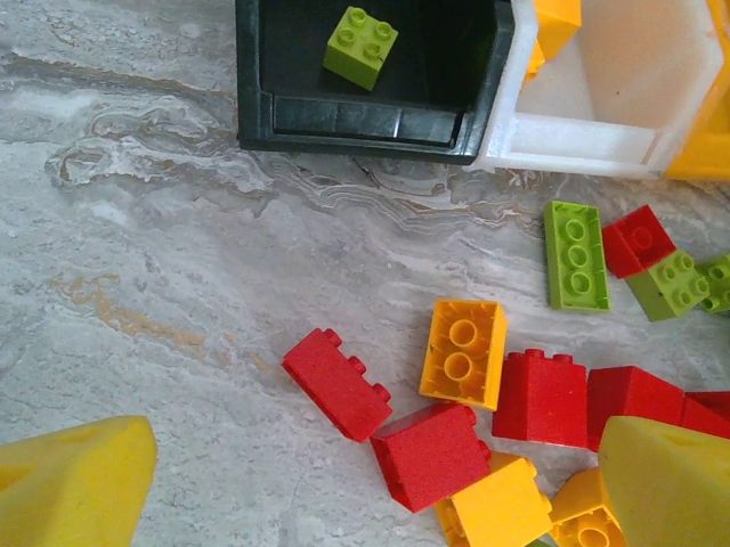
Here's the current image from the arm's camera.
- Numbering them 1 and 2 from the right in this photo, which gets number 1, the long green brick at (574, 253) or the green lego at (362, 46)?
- The long green brick.
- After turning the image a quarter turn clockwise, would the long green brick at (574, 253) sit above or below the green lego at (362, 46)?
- Below.
